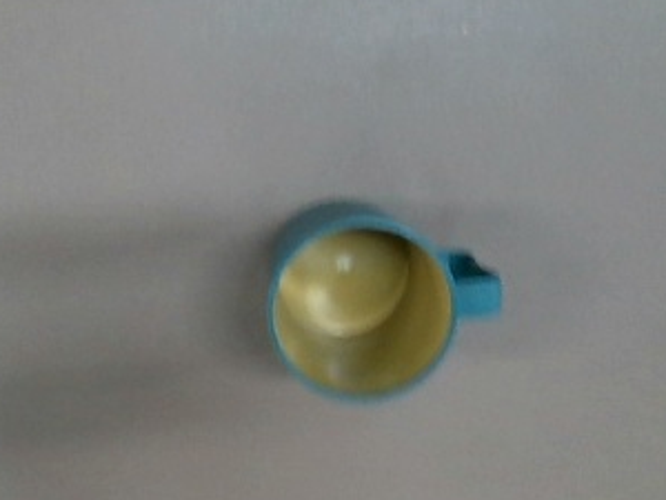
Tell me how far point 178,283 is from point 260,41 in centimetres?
13.4

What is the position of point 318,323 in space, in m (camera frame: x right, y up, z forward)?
(-0.009, -0.039, 0.462)

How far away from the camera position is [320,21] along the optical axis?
43.8 centimetres

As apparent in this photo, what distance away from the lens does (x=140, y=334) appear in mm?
463

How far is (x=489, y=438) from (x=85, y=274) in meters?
0.241

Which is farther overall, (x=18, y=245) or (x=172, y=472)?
(x=172, y=472)

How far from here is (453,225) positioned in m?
0.463

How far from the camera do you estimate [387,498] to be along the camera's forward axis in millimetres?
491

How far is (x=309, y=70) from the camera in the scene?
0.442 metres

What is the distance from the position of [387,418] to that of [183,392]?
0.114 metres

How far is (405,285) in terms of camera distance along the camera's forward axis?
45.7 centimetres

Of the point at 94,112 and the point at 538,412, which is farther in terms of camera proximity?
the point at 538,412

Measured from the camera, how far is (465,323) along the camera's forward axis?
474mm

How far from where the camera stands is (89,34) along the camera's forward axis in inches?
16.94

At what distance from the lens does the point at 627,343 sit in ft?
1.581

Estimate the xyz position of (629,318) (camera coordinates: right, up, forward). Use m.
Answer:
(0.159, -0.037, 0.480)

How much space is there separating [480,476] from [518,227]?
0.143 metres

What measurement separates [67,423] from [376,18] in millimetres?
275

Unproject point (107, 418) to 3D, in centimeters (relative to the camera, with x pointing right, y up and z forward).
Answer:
(-12.6, -9.4, 47.0)

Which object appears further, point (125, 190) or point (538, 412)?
point (538, 412)

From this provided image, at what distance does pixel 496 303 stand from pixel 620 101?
0.466 feet
